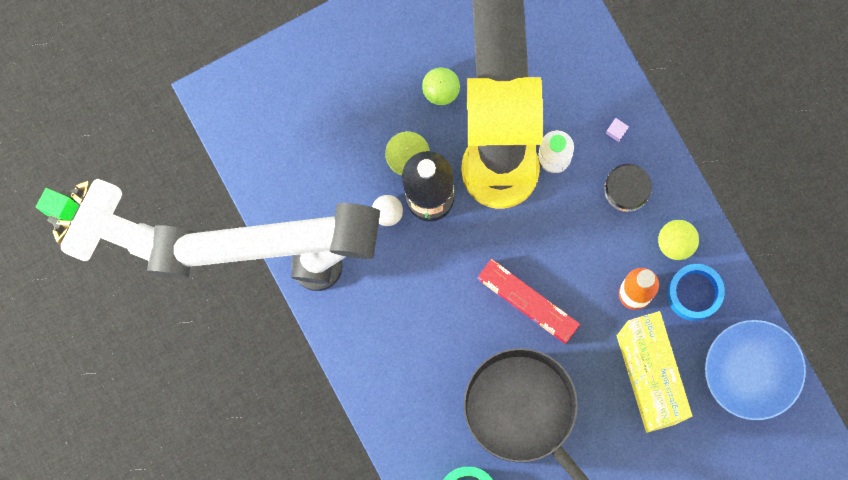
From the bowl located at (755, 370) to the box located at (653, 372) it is 0.35 m.
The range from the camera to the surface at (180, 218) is 4.46 m.
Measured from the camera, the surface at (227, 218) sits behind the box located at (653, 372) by 1.13 m.
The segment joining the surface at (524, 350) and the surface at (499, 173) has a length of 0.32 m.
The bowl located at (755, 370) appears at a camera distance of 3.60 m.
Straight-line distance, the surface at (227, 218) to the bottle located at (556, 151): 1.15 m.
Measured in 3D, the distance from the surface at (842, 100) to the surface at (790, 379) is 1.09 m.
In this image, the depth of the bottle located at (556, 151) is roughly 3.53 m.
